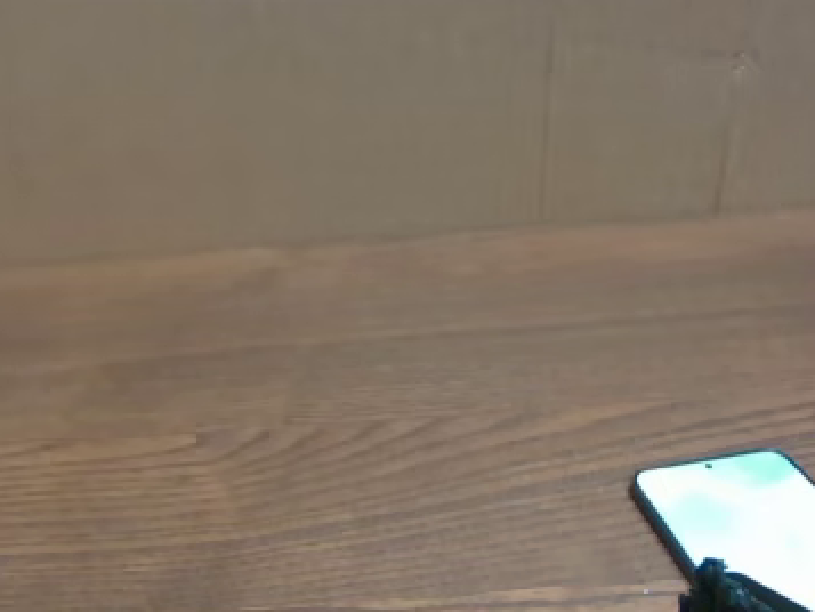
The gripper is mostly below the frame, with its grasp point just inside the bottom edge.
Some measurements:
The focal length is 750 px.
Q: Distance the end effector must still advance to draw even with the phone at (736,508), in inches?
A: 7.3 in
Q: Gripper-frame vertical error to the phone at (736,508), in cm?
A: Down 13.4 cm
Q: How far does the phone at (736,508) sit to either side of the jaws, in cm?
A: Right 17.0 cm
